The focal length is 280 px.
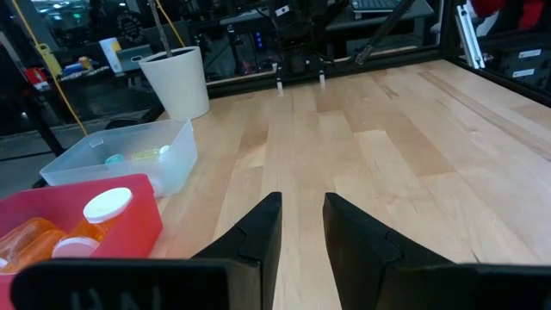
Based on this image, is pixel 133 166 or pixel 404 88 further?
pixel 404 88

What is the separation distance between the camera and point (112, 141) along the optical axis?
0.46 m

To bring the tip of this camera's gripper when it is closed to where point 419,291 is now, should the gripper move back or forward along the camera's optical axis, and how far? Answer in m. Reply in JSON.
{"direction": "back", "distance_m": 0.063}

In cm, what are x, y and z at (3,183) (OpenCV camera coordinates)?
(-245.3, 23.2, 247.1)

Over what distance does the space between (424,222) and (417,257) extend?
8.84 inches

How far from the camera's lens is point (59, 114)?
3.22 m

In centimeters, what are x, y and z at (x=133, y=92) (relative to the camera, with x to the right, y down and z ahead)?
(-166.1, -74.8, 317.2)

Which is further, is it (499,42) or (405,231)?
(499,42)

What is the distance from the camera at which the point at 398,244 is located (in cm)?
6.5

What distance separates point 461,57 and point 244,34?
0.79 meters

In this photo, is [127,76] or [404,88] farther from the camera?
[127,76]

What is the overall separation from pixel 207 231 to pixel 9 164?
12.126 feet

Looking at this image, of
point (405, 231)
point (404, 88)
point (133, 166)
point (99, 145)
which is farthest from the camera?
point (404, 88)

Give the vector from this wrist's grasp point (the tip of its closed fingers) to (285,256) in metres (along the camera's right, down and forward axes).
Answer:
(-0.003, 0.070, 0.143)

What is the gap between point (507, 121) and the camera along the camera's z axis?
367 mm

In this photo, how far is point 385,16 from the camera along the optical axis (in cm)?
89.5

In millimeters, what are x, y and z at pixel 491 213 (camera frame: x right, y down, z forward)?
(193, 50, 250)

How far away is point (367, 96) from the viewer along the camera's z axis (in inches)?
20.67

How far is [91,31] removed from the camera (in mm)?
2754

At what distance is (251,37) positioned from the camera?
1134mm

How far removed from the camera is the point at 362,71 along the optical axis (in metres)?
0.66

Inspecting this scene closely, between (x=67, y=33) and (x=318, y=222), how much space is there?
351.3 cm

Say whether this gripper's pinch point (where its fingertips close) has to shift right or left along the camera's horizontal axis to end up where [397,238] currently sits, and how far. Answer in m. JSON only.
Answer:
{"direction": "right", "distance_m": 0.019}

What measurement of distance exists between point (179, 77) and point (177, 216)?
323 millimetres

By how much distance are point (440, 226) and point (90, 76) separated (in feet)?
7.29

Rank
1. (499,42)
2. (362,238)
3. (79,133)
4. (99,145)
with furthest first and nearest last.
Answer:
(79,133)
(499,42)
(99,145)
(362,238)

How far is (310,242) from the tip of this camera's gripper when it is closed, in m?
0.16
